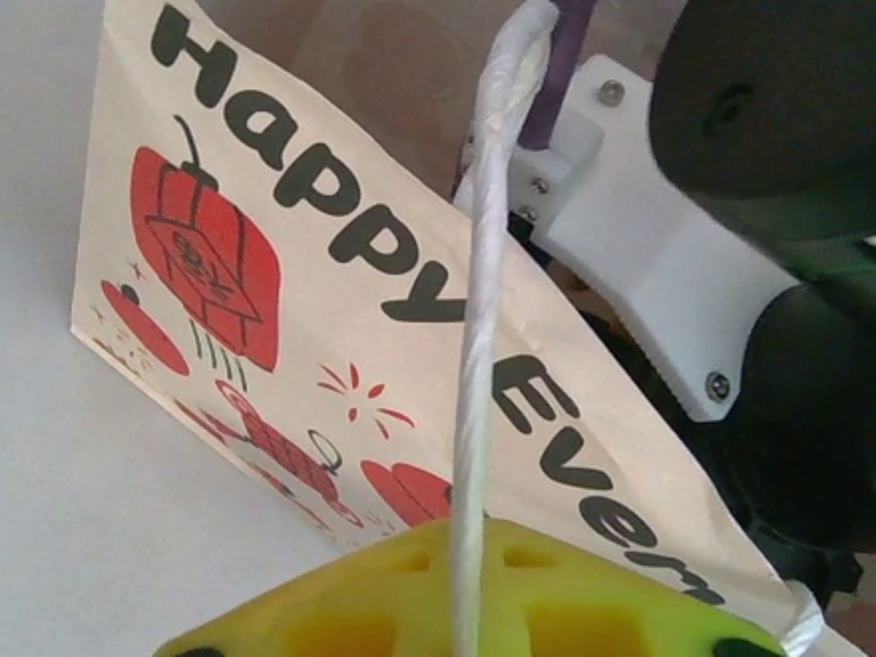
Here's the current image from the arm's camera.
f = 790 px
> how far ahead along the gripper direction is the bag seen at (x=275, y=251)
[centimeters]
About 6.3cm along the axis.
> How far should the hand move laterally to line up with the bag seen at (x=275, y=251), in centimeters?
That's 3.5cm to the left.
